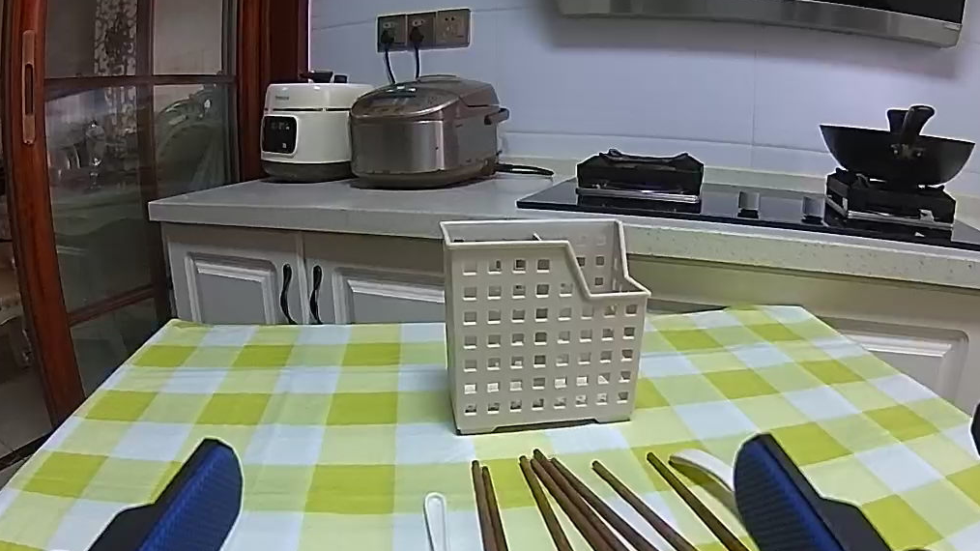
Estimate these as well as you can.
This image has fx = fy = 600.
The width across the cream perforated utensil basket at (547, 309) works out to 14.5 centimetres.
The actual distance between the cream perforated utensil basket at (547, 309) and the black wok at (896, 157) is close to 73.2 centimetres.
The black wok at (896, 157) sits 77.3 centimetres from the camera.
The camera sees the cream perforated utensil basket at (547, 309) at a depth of 41.8 centimetres.
